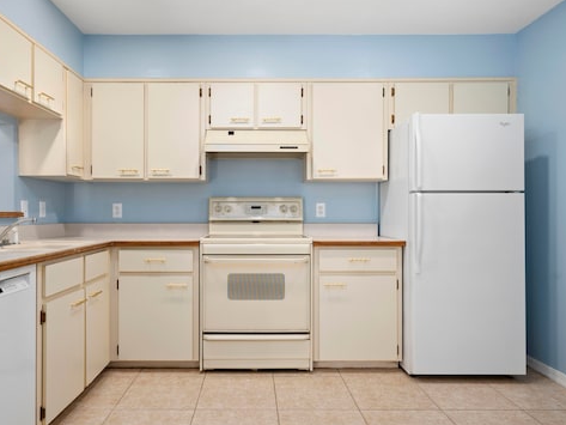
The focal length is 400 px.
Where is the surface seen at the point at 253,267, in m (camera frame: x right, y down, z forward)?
(-0.22, 0.39, 2.79)

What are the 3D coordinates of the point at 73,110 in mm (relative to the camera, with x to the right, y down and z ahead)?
(-1558, -756, 2846)

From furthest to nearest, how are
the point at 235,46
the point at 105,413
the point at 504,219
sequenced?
1. the point at 235,46
2. the point at 504,219
3. the point at 105,413

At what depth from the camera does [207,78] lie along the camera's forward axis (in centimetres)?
314

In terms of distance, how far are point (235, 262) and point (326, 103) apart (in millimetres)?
1429

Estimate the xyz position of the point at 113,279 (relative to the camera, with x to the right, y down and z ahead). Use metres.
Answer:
(-1.21, 0.48, 2.75)

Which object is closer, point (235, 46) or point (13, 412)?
point (13, 412)

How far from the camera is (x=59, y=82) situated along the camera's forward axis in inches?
103

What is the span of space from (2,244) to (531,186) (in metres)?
3.61

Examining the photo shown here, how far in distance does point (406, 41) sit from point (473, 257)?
182 cm

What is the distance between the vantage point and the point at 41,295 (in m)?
1.81

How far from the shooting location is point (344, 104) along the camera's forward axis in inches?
124

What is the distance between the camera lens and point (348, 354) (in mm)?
2861

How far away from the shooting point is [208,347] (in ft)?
9.07

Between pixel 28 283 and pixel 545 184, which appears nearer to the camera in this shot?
pixel 28 283

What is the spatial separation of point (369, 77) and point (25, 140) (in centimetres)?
262

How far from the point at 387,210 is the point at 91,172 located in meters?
2.36

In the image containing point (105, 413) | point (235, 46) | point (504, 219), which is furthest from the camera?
point (235, 46)

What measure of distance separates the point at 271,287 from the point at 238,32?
2.04 metres

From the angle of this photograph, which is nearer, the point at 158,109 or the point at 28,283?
the point at 28,283

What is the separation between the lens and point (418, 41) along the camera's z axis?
10.9 feet

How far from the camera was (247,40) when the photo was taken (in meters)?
3.22

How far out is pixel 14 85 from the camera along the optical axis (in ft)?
6.81
